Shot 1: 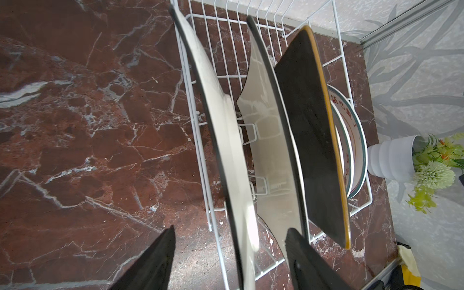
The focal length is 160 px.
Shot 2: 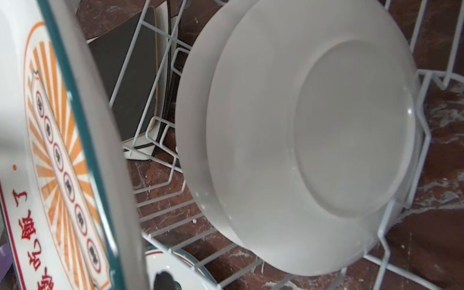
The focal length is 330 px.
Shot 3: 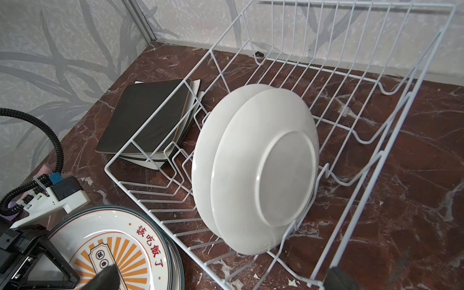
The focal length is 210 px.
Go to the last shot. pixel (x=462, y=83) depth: 382 mm
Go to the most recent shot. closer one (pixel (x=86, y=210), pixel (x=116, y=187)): Pixel (x=86, y=210)
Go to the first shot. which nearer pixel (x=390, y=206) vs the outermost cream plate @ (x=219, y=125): The outermost cream plate @ (x=219, y=125)
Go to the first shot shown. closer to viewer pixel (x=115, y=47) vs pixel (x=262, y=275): Pixel (x=115, y=47)
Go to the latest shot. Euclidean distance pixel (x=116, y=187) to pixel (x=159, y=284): 241 mm
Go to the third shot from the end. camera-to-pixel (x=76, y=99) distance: 236 mm
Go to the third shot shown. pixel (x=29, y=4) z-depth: 517 mm
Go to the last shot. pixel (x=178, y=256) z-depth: 317 mm
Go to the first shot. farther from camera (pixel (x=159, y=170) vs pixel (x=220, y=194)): Pixel (x=220, y=194)
